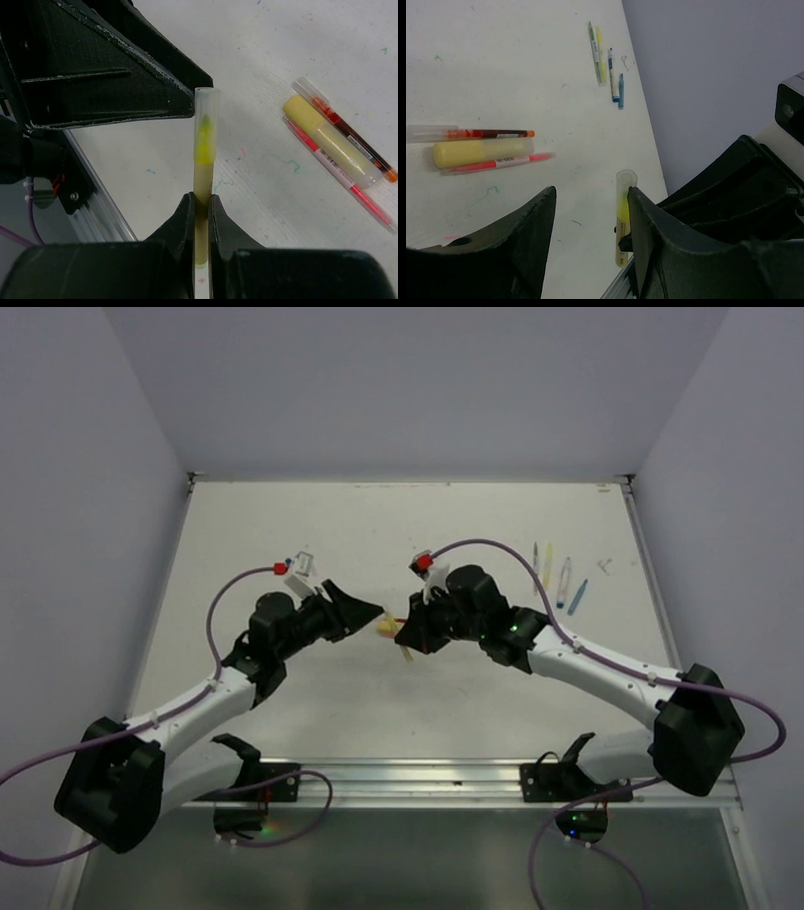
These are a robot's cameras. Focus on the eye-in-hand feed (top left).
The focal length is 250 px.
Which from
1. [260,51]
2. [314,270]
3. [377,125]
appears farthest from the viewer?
[260,51]

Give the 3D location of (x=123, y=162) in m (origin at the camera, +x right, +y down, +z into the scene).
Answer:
(-0.126, 0.014, 0.382)

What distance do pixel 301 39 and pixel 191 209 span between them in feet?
0.862

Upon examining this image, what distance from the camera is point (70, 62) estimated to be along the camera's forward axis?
11.4cm

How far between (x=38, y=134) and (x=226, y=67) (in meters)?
0.375

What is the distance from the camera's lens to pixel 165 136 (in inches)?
13.89

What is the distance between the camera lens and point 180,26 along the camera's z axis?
365mm

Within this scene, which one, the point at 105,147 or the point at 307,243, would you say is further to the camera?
the point at 105,147

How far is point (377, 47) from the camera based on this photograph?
25.1 centimetres

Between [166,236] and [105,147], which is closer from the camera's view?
[166,236]

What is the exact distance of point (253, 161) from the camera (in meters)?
0.293

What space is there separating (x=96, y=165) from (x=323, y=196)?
343 mm

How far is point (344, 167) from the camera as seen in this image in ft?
0.788

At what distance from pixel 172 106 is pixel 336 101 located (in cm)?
21.6

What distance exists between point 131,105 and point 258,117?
0.672ft

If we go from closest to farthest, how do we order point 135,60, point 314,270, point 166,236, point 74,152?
point 314,270 < point 166,236 < point 135,60 < point 74,152

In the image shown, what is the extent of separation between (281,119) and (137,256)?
10.79 inches

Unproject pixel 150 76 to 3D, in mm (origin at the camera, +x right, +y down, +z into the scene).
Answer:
(-25, -36, 113)

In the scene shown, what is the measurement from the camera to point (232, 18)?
0.328 metres

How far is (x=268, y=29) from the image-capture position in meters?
0.304

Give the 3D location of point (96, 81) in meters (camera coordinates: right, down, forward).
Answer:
(-0.052, -0.035, 0.117)

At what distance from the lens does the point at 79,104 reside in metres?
0.122

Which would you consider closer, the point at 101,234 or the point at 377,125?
the point at 377,125
